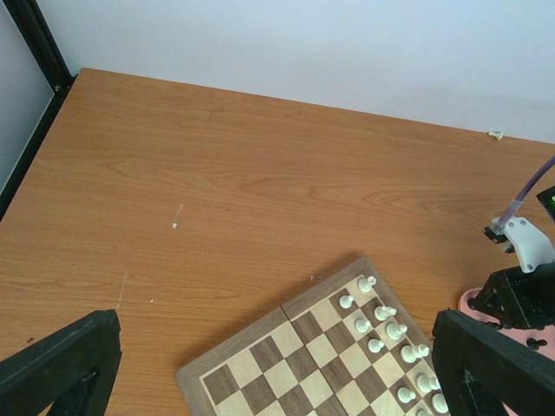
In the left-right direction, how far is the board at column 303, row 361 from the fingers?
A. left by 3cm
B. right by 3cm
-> B.
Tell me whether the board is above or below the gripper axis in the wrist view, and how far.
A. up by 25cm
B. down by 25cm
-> B.
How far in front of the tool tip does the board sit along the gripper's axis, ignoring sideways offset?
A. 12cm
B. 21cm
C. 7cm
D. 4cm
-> B.
